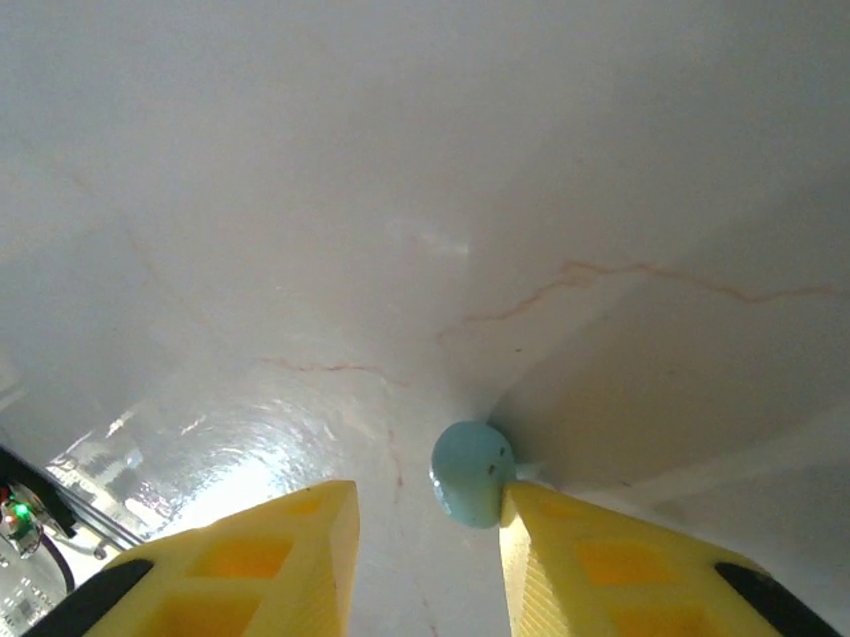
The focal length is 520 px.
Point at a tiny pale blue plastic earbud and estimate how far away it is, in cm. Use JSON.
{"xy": [473, 463], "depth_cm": 9.1}
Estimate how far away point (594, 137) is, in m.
0.06
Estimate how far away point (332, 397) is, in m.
0.12
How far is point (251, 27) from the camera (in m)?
0.07
